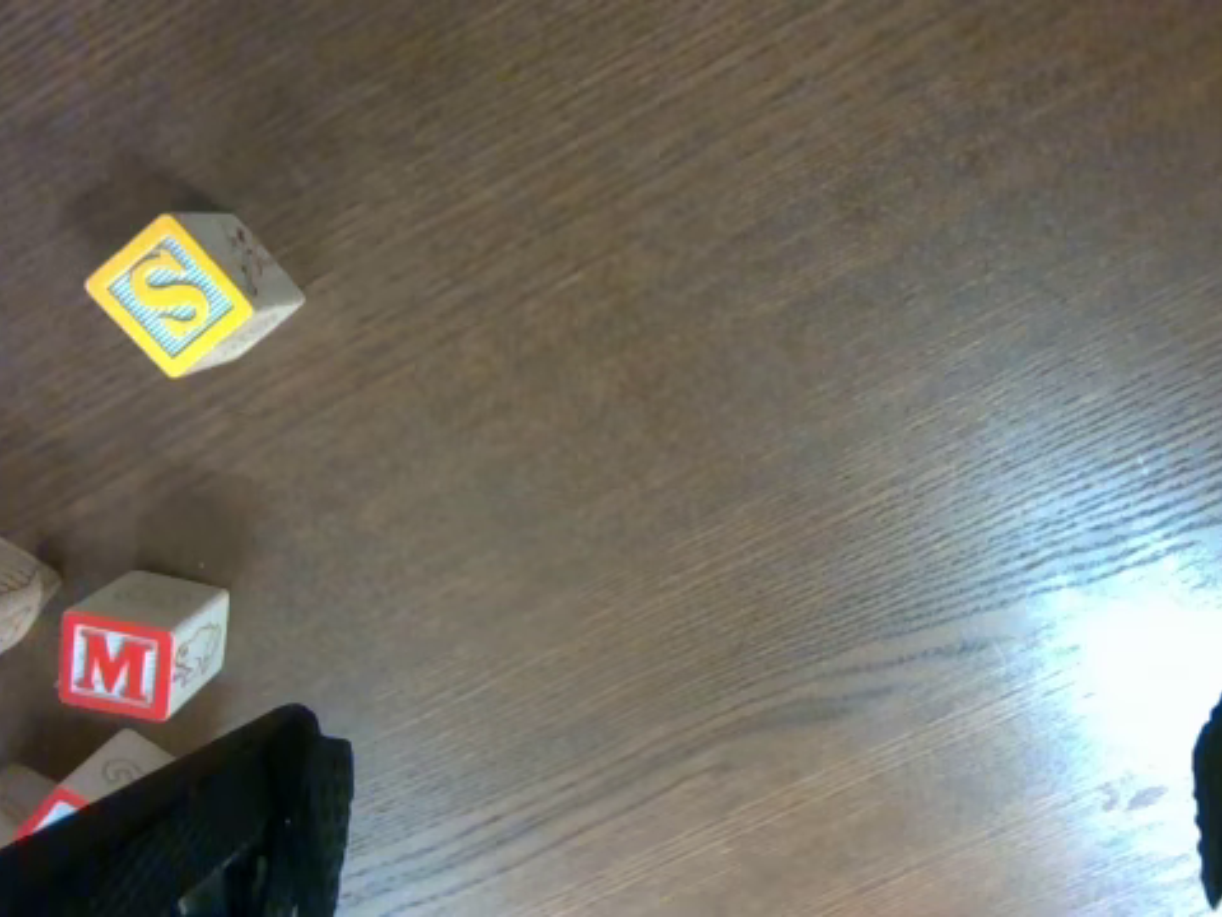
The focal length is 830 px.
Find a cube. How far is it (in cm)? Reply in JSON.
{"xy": [194, 289], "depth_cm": 20.5}
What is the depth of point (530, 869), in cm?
29.6
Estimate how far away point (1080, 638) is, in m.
0.280
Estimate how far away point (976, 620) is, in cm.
27.7
